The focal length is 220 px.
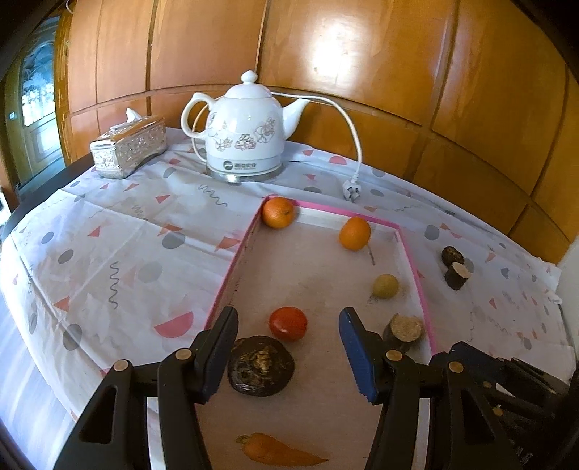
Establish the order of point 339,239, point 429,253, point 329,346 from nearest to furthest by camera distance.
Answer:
point 329,346
point 339,239
point 429,253

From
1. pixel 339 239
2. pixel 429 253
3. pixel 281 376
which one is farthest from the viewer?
pixel 429 253

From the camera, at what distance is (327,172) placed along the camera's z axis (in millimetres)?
439

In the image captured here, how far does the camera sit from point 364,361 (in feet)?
0.249

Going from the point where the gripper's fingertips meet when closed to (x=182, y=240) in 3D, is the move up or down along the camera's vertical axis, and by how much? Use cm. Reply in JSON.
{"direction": "up", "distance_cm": 4.8}

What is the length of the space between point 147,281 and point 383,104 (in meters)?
0.508

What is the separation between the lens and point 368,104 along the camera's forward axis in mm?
366

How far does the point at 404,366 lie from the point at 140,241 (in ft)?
0.963

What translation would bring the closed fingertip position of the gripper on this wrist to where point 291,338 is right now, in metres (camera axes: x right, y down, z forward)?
(0.004, 0.033, 0.035)

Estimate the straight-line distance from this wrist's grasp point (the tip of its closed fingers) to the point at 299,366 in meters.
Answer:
0.065

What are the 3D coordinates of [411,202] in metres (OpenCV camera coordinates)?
(0.260, -0.103, 0.405)

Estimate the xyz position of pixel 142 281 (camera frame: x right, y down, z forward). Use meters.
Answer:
(-0.154, 0.032, 0.199)

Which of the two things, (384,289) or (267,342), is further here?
(384,289)

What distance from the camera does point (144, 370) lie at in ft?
0.207

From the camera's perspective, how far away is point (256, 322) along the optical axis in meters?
0.185

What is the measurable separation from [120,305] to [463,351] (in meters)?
0.312

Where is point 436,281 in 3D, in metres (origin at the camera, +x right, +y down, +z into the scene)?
(0.209, 0.042, 0.258)

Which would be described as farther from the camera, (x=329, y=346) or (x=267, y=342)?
(x=329, y=346)

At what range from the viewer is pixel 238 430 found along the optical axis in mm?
116

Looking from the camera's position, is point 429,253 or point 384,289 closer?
point 384,289

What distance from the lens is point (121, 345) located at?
144 mm

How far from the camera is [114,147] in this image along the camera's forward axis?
0.310 m

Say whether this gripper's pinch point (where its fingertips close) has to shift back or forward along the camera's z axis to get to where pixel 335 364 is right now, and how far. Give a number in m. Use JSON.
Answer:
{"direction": "forward", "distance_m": 0.035}

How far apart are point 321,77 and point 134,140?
0.418 meters

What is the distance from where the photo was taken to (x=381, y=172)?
42.2 centimetres

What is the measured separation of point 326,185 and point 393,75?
0.947 feet

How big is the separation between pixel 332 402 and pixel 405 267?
176 mm
